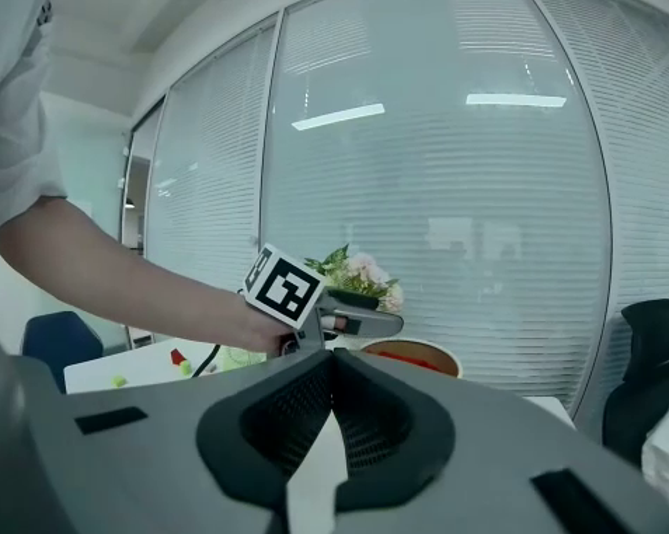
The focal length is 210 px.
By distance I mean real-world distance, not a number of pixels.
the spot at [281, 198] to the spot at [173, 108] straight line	129.6 centimeters.
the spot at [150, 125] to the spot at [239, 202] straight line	175.0 centimeters.
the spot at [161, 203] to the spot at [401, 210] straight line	136.4 centimeters.
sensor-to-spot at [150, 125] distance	131.1 centimeters.
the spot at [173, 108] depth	100.3 centimeters.
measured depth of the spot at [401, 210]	53.9 centimeters.
